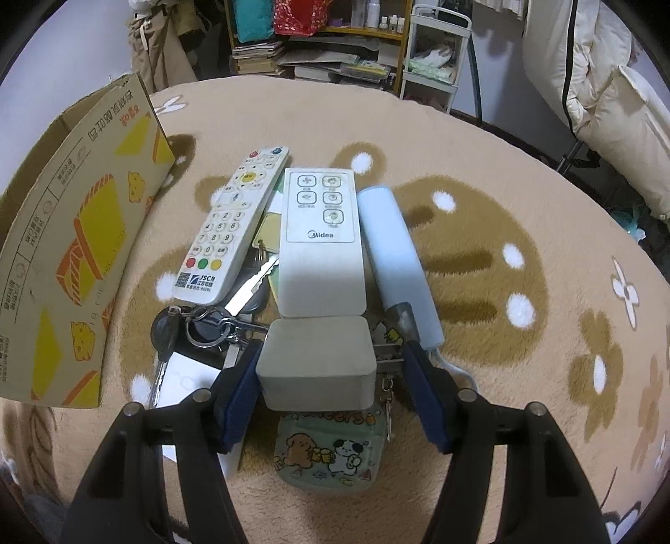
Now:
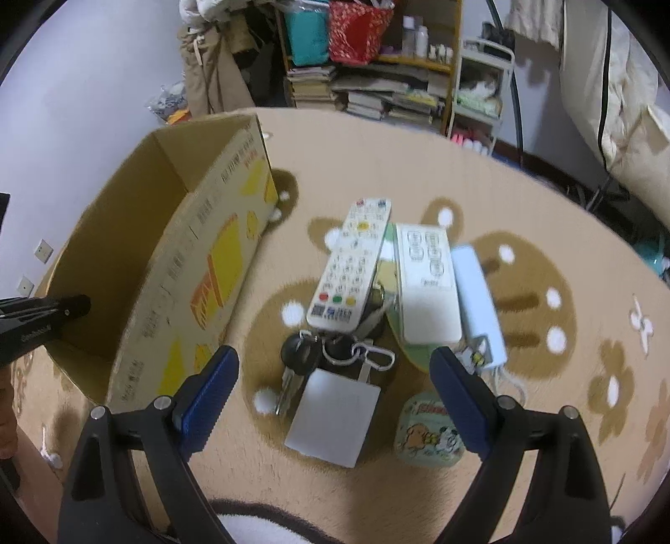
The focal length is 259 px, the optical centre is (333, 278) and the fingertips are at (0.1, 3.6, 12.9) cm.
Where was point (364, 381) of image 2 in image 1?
[229, 368]
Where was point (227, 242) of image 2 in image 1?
[101, 206]
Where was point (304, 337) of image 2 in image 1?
[173, 314]
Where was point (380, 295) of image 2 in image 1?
[260, 256]
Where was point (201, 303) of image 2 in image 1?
[71, 274]
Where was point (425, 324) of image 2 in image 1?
[309, 290]
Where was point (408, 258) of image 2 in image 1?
[294, 206]
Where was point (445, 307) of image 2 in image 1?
[341, 267]
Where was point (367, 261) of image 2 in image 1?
[243, 215]
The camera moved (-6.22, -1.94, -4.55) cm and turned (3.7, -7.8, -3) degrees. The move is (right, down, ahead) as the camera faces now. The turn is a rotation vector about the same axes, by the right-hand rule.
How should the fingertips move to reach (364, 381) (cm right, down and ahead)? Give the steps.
Same point in image 1: (229, 368)
Lens distortion: too large to triangulate
Estimated depth: about 17.4 cm
Right of the camera: about 2.2 cm
Down from the camera: about 7.4 cm
From the fingertips = (right, down, depth) - fingertips = (2.2, 7.4, 17.4) - (0.1, 3.6, 12.9) = (2.1, 3.8, 4.5) cm
Would closing now pinch that exact spot? no
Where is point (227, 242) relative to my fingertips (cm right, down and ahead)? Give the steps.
Same point in image 1: (101, 206)
Lens distortion: too large to triangulate
Estimated depth: about 18.8 cm
Right of the camera: about -8.3 cm
Down from the camera: about -2.8 cm
From the fingertips = (right, down, depth) - fingertips = (-8.3, -2.8, 18.8) - (0.1, 3.6, 12.9) = (-8.4, -6.4, 5.9) cm
Would closing now pinch that exact spot? no
